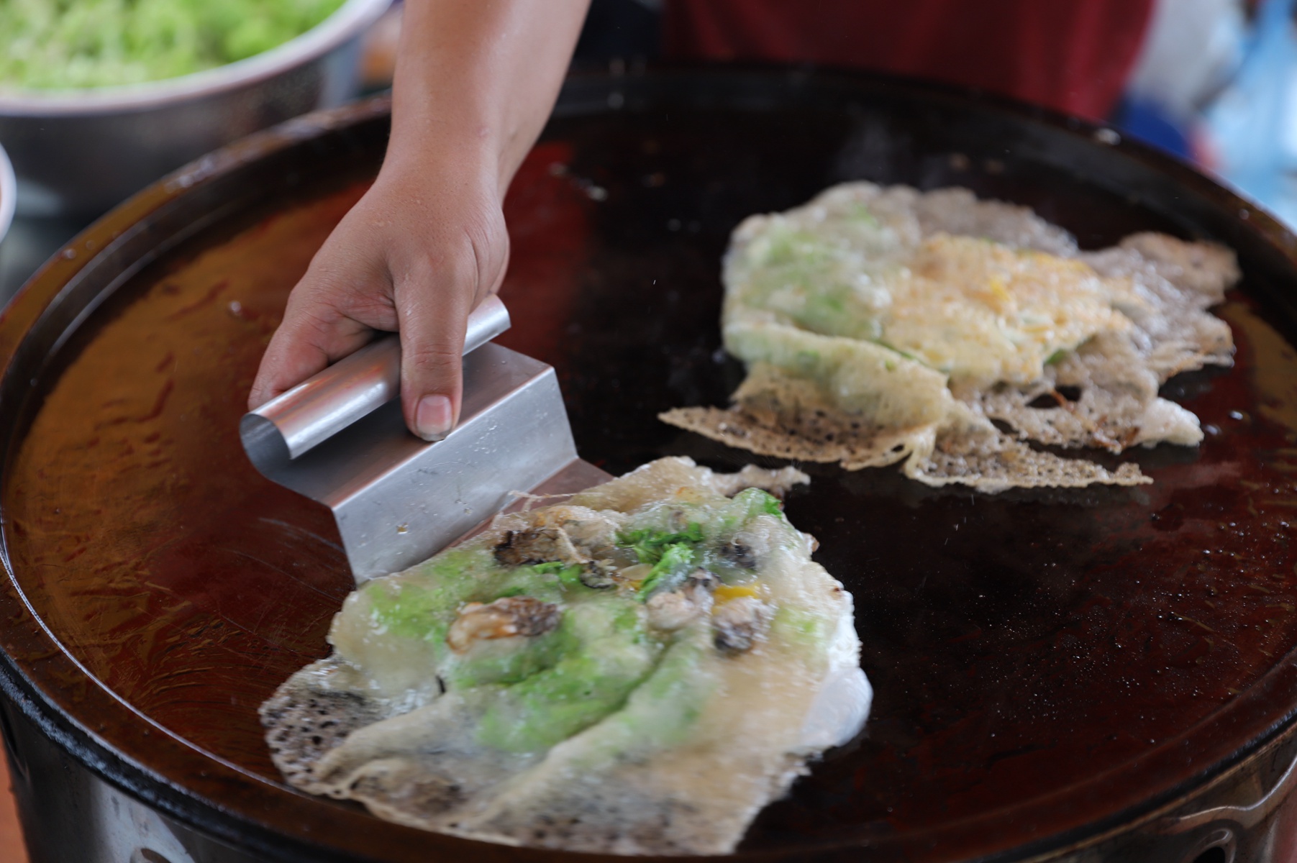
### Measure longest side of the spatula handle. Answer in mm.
Probably 110 millimetres.

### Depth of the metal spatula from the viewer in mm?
661 millimetres.

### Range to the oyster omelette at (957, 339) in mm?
781 millimetres or so.

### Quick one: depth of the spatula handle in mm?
Roughly 660 millimetres.

